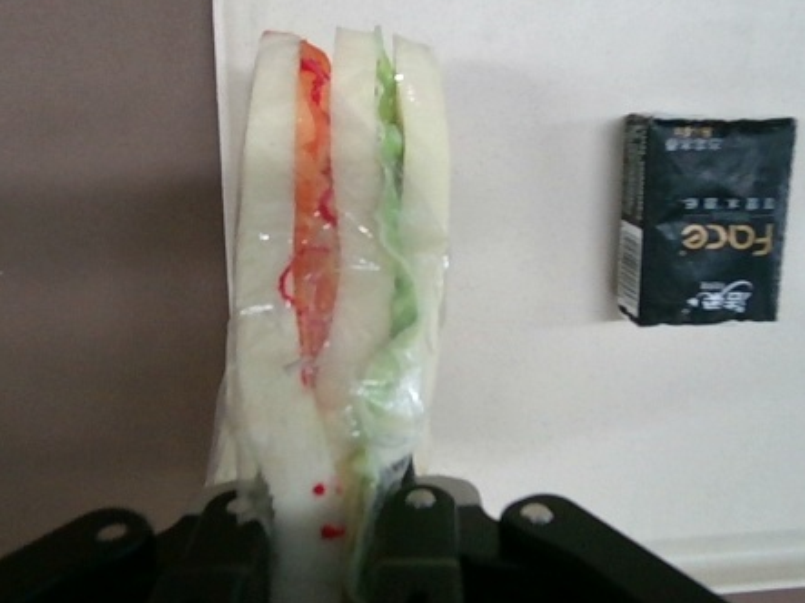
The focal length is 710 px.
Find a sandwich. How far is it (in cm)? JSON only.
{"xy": [338, 240], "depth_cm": 15.8}
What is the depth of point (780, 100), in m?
0.269
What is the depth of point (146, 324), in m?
0.260
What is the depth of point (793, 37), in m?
0.265
